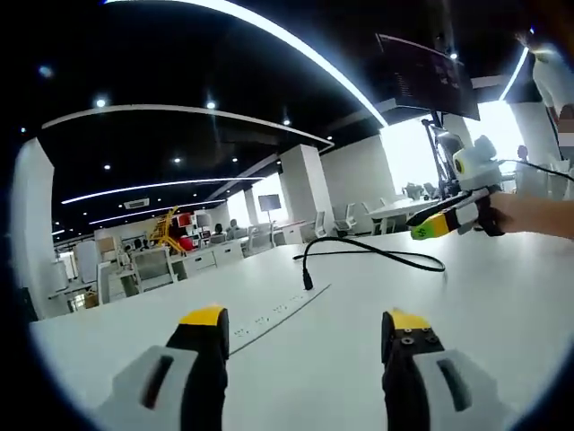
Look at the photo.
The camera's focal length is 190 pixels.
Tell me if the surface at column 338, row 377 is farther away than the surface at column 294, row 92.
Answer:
no
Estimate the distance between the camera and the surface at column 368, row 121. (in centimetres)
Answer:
about 396 cm
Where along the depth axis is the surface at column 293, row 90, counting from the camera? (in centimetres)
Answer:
about 255 cm
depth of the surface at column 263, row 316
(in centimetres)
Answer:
about 29 cm
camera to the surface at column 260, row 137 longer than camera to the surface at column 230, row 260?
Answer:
yes
